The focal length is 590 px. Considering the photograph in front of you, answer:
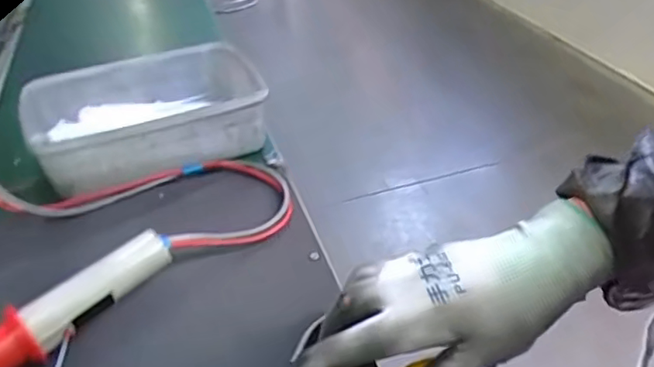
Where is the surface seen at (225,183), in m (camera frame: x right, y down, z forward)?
(-0.097, 0.000, 0.566)

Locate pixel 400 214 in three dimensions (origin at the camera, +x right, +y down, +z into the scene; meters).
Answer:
(0.209, 0.090, 1.694)

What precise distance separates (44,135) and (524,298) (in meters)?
0.513

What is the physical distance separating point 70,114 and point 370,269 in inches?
16.51

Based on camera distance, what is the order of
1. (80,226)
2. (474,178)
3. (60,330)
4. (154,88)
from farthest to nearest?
1. (474,178)
2. (154,88)
3. (80,226)
4. (60,330)

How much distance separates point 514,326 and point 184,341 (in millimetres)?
235

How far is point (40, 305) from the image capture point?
0.391m

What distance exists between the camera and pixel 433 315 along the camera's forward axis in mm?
334

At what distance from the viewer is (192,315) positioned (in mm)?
442

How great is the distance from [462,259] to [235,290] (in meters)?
0.187

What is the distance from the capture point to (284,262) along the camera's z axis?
1.567ft

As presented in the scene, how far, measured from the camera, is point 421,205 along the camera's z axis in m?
1.720

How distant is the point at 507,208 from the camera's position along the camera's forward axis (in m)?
1.830

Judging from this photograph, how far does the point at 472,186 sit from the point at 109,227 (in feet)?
4.661

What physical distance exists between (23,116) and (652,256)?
519 millimetres

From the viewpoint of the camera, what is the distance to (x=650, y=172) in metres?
0.355

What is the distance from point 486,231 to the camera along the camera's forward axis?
1800 millimetres

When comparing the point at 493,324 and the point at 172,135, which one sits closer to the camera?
the point at 493,324

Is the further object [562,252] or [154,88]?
[154,88]

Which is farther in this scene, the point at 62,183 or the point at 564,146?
the point at 564,146

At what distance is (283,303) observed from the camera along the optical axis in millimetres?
462

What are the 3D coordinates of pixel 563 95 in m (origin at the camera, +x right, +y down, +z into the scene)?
(0.738, -0.274, 1.849)

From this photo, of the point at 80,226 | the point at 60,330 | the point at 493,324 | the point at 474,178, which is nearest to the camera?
the point at 493,324
